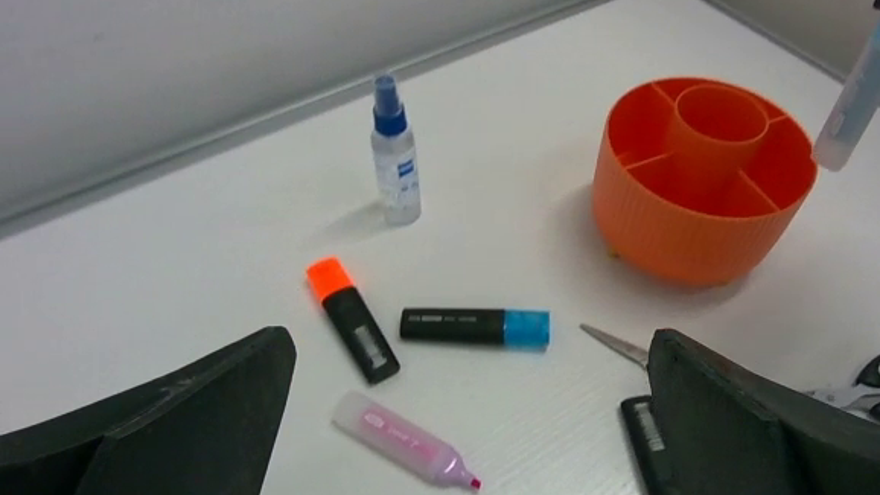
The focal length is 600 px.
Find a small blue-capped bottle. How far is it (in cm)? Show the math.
Pixel: (393, 145)
Opposite edges: (374, 152), (415, 146)
Size in pixels = sqrt((415 - 374)**2 + (152 - 146)**2) = 41 px
Real size ~ 2.9 cm
Depth = focal length * real size / size in pixels = 600 * 2.9 / 41 = 42.4 cm
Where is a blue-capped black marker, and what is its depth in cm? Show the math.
Pixel: (512, 328)
Opposite edges: (400, 324), (548, 330)
Size in pixels = sqrt((548 - 400)**2 + (330 - 324)**2) = 148 px
Real size ~ 10.2 cm
Depth = focal length * real size / size in pixels = 600 * 10.2 / 148 = 41.4 cm
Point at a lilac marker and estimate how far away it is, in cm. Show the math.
Pixel: (370, 422)
Opposite edges: (338, 403), (480, 487)
Size in pixels = sqrt((480 - 338)**2 + (487 - 403)**2) = 165 px
Real size ~ 10.3 cm
Depth = focal length * real size / size in pixels = 600 * 10.3 / 165 = 37.5 cm
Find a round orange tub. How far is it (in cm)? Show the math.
Pixel: (705, 171)
Opposite edges: (600, 152), (796, 211)
Size in pixels = sqrt((796 - 600)**2 + (211 - 152)**2) = 205 px
Real size ~ 13.2 cm
Depth = focal length * real size / size in pixels = 600 * 13.2 / 205 = 38.6 cm
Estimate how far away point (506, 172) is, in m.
0.52
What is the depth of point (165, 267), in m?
0.45
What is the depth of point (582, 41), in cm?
65.1
